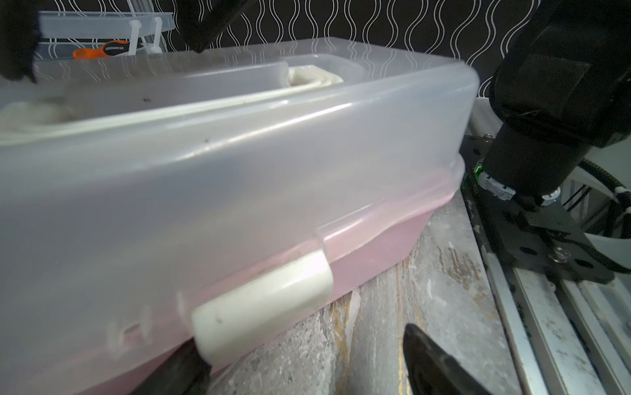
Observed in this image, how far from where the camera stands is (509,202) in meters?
0.200

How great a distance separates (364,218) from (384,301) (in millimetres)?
79

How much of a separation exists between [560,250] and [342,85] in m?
0.210

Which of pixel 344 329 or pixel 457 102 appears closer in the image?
pixel 457 102

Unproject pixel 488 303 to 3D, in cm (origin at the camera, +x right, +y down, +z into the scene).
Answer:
(12.1, 7.5, 15.1)

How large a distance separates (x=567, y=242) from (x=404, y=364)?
16.0 cm

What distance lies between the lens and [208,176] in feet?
0.202

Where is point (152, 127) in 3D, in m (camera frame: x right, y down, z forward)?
(-0.040, -0.014, 0.055)

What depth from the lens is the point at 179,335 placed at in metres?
0.076

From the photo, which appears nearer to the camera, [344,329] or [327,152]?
[327,152]

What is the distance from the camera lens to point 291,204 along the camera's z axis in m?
0.081

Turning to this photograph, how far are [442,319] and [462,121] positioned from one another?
116mm

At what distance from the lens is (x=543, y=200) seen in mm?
189

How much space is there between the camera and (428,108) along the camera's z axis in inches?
3.74

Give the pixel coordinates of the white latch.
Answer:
[262,301]

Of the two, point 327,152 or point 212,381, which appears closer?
point 327,152

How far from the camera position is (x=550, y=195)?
19.0 centimetres

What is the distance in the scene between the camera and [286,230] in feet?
0.277
